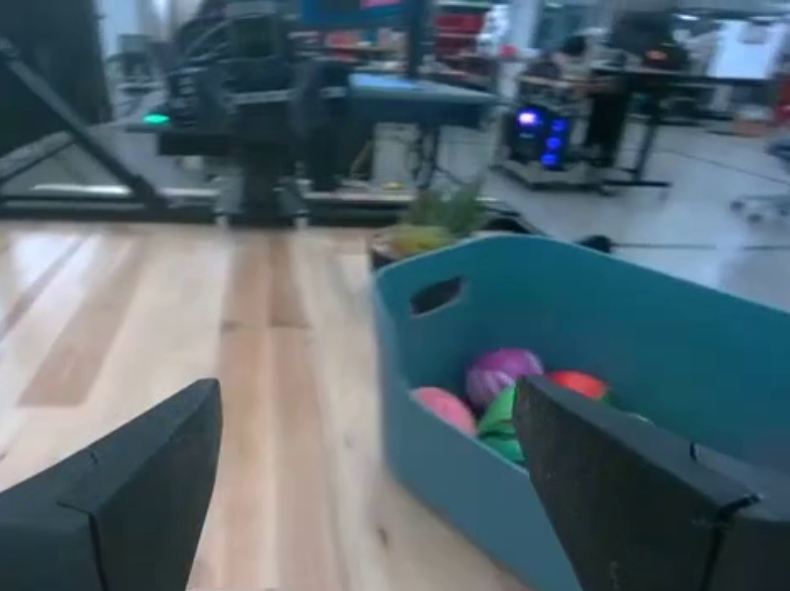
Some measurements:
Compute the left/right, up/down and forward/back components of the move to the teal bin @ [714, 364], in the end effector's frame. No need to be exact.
It's 23cm to the right, 9cm down and 20cm forward in the gripper's frame.
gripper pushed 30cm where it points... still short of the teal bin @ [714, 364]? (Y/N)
N
